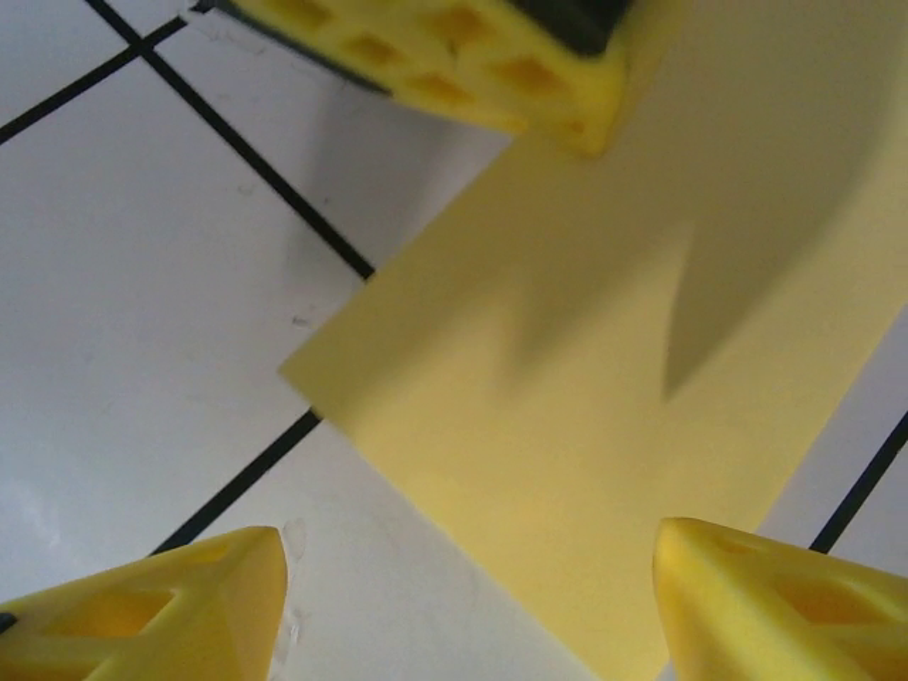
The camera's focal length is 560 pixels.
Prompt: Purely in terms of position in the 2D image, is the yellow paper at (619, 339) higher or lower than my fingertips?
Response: The yellow paper at (619, 339) is higher in the 2D image.

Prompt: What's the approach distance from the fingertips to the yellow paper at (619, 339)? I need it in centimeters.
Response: 5.1 centimeters from the fingertips.

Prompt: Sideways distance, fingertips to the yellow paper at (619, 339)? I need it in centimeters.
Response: 3.7 centimeters right, roughly.

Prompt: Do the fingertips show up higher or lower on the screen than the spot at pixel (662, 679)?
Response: The fingertips are higher in the image.

